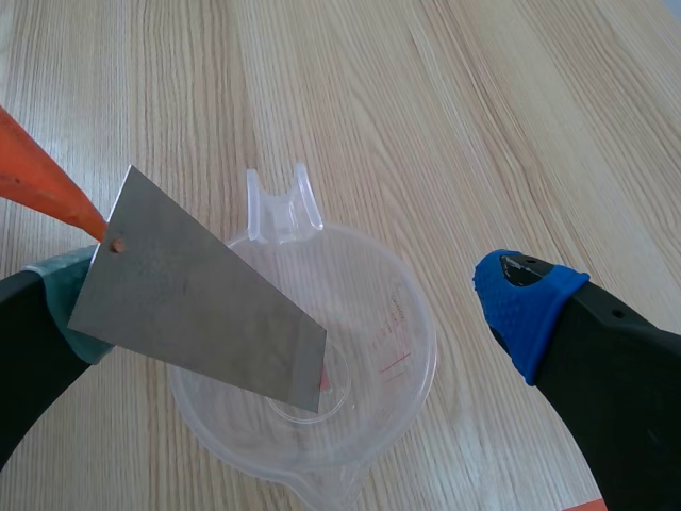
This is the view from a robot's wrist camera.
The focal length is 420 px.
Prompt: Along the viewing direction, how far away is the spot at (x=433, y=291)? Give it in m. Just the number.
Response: 0.256

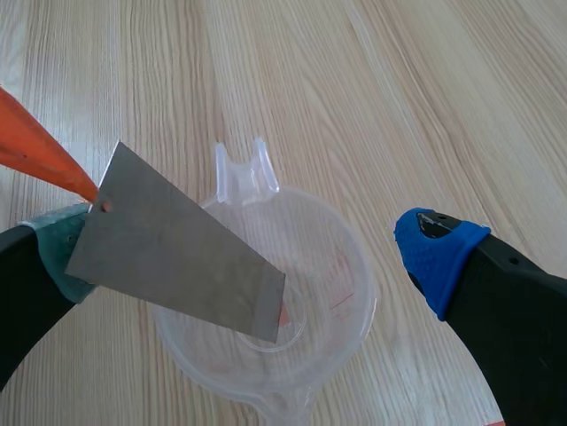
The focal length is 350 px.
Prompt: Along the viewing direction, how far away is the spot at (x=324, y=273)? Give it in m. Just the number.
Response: 0.243

